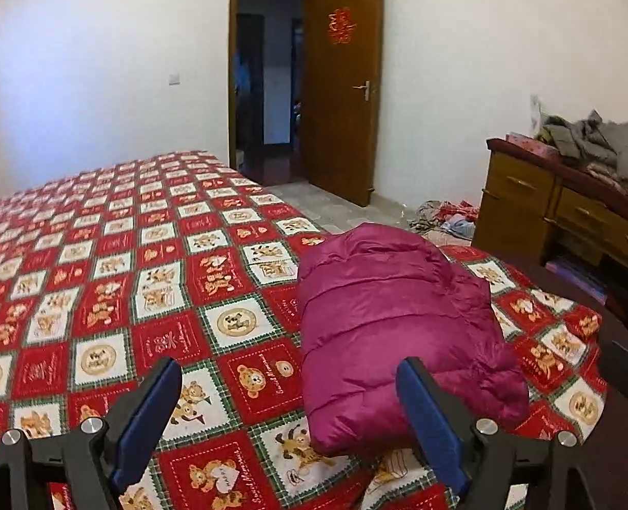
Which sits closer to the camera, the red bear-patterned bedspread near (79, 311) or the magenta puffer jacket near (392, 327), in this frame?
the magenta puffer jacket
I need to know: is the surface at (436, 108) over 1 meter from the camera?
yes
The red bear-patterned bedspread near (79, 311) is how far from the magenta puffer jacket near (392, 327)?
about 0.44 meters
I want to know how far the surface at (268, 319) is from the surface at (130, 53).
about 2.15 meters
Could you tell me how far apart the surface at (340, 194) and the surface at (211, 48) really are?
about 1.56 meters
